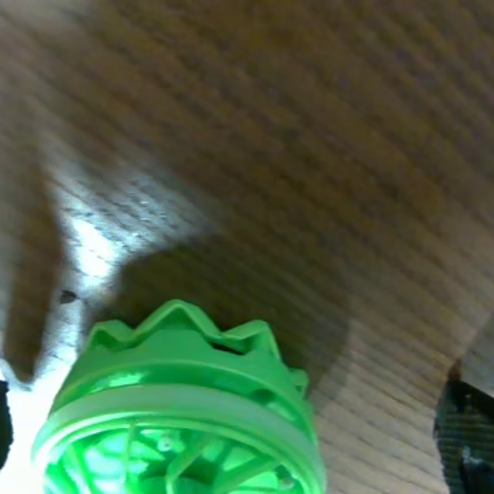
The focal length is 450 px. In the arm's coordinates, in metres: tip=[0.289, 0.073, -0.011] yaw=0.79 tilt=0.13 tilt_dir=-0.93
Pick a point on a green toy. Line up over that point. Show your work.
Green toy: pixel (177, 410)
Going straight down, the gripper lands at: (213, 405)
Offset right in the image ≈ -0.006 m
Offset up in the image ≈ 0.021 m
Image right, in the arm's axes = (cos(yaw), sin(yaw)) = (cos(0.79), sin(0.79)) = (0.704, 0.710)
Image up, in the arm's axes = (-sin(yaw), cos(yaw)) = (-0.710, 0.704)
Move = offset right × image right + offset up × image up = -0.006 × (0.704, 0.710) + 0.021 × (-0.710, 0.704) = (-0.019, 0.011) m
New position = tip + move = (0.289, 0.073) + (-0.019, 0.011) = (0.270, 0.084) m
Distance to move = √((-0.019)² + 0.011²) = 0.022 m
Already lined up (within 0.02 m)? 0.022 ≥ 0.02, so no
